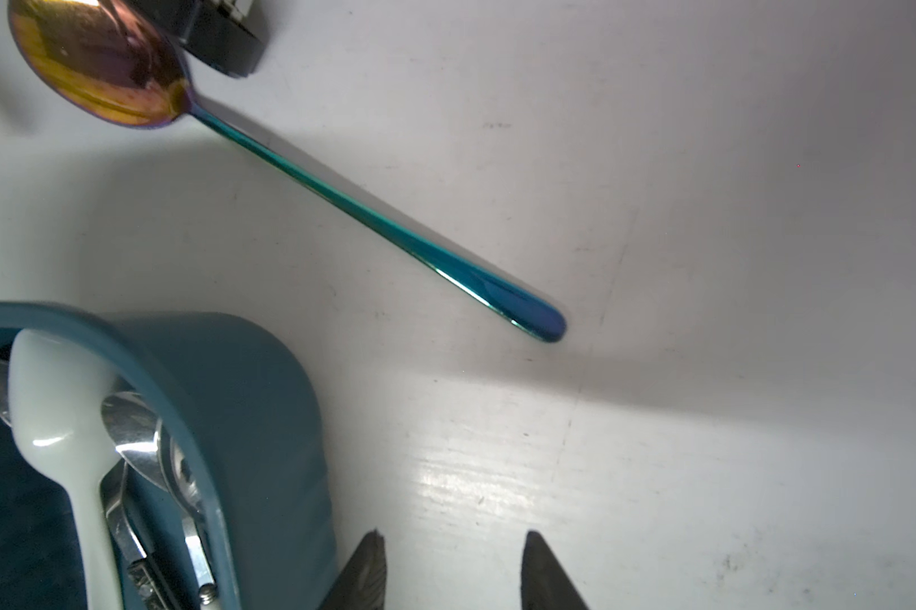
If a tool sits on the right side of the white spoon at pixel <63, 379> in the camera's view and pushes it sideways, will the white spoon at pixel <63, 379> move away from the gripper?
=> yes
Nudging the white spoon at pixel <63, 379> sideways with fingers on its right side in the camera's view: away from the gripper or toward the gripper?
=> away from the gripper
